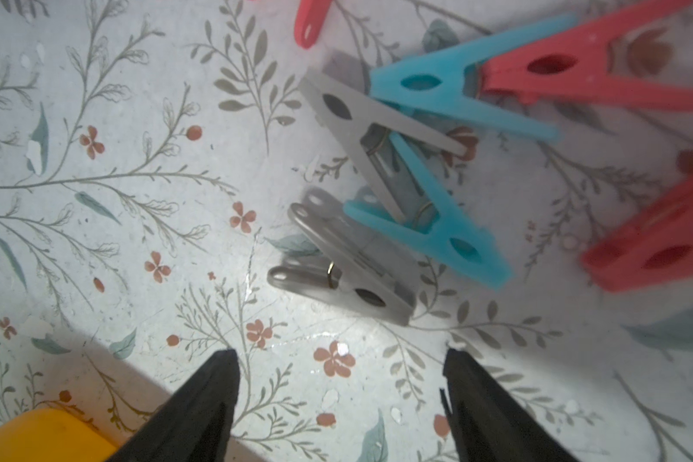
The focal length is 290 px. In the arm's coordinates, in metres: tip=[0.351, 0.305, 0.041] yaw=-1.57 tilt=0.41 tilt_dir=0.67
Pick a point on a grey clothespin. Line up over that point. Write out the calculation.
Grey clothespin: at (346, 282)
Spot straight below the gripper: (356, 328)
Offset right in the picture ≈ -0.001 m
Offset up in the picture ≈ 0.023 m
Picture right, in the arm's axes = (cos(yaw), sin(yaw)) = (cos(-1.57), sin(-1.57)) = (0.001, -1.000)
Picture up, in the arm's axes = (-sin(yaw), cos(yaw)) = (1.000, 0.001)
Move = offset right * picture right + offset up * picture up = -0.001 * (0.001, -1.000) + 0.023 * (1.000, 0.001) = (0.023, 0.001) m
New position = tip + move = (0.351, 0.305) + (0.023, 0.001) = (0.374, 0.306) m
Length of the move = sqrt(0.023^2 + 0.001^2) = 0.023 m
Lined up already (within 0.02 m)? 0.023 >= 0.02, so no
